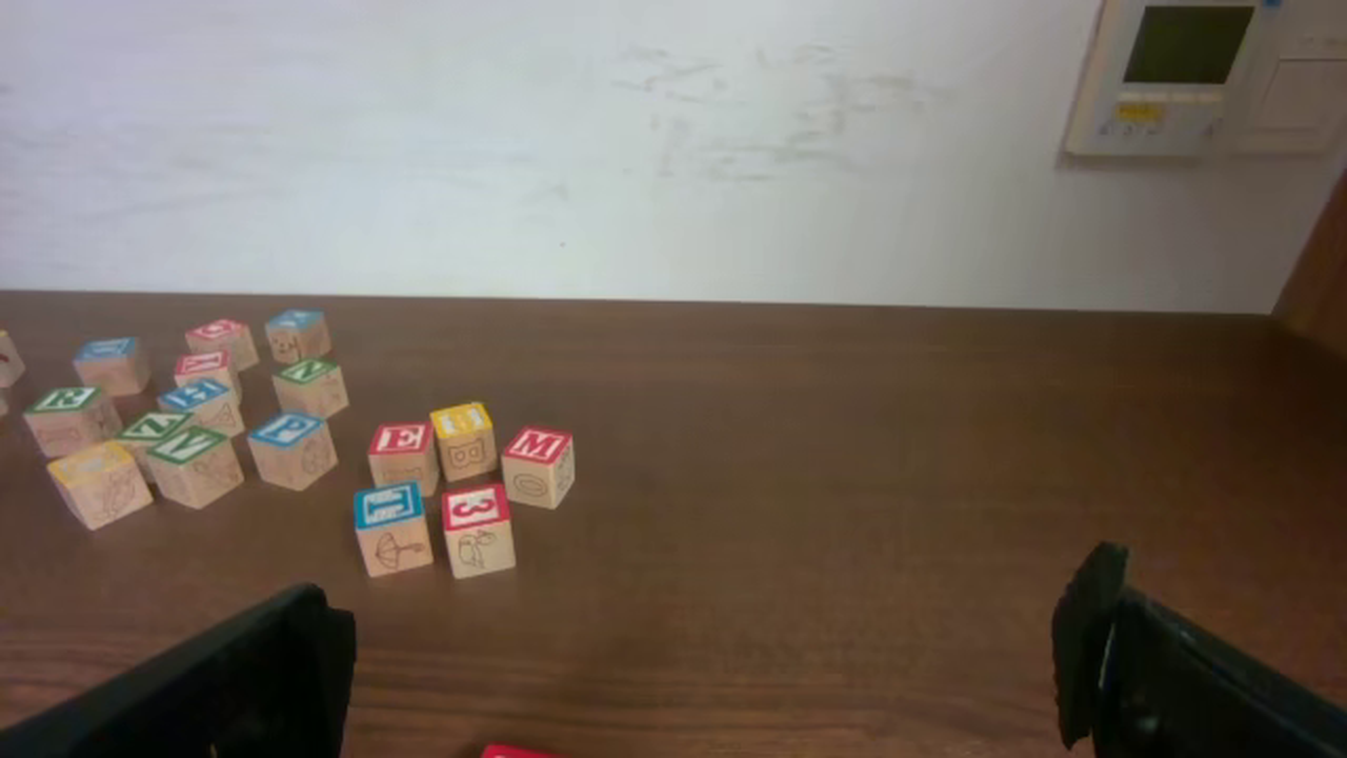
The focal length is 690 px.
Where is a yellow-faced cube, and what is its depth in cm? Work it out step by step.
Pixel: (95, 474)
Edges: (84, 451), (117, 517)
Apparent size = sqrt((117 - 84)^2 + (517 - 451)^2) = 74 px
Real size: about 3.8 cm
Distance = focal length * real size / apparent size = 690 * 3.8 / 74 = 35.4 cm
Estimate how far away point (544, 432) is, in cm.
38.3
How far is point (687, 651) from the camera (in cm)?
29.3
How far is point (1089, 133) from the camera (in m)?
0.56
